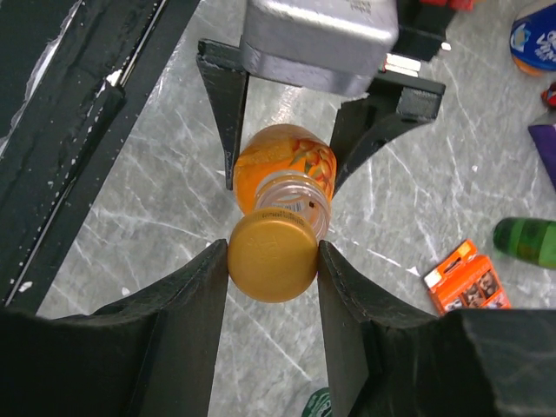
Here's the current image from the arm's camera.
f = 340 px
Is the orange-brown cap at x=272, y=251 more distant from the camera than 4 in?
Yes
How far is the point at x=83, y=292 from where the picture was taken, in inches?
15.0
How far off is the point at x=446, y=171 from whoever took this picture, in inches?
19.3
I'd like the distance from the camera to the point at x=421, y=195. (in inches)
19.0
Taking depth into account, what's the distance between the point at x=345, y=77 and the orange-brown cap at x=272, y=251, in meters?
0.072
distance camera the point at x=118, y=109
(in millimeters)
371
